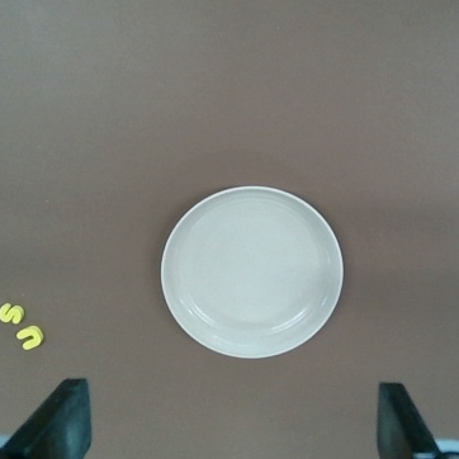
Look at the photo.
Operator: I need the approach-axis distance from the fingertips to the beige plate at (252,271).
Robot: About 39.1 centimeters
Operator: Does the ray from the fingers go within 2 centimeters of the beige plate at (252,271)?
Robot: No
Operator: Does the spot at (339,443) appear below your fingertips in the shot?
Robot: Yes
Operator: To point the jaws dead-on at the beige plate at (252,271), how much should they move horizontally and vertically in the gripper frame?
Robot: 0.6 centimeters left, 5.0 centimeters down
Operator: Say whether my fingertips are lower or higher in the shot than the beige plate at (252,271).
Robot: Lower
